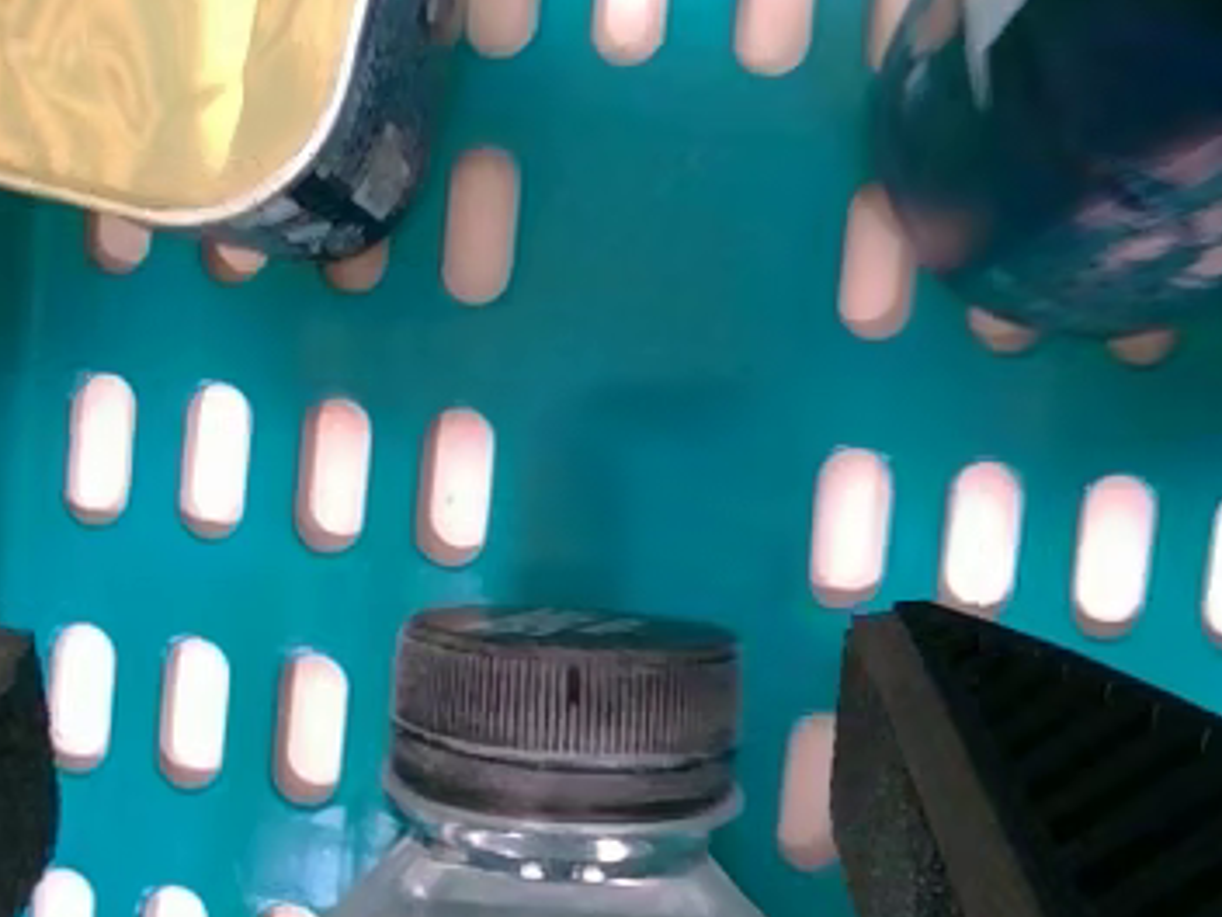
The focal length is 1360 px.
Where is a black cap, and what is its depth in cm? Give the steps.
Pixel: (560, 717)
Endpoints: (393, 702), (735, 729)
Apparent size = sqrt((735 - 393)^2 + (729 - 702)^2) = 343 px
Actual size ≈ 3.7 cm
Distance = focal length * actual size / apparent size = 1360 * 3.7 / 343 = 14.7 cm
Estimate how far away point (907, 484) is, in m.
0.188
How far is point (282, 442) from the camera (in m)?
0.196
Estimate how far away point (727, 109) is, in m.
0.187
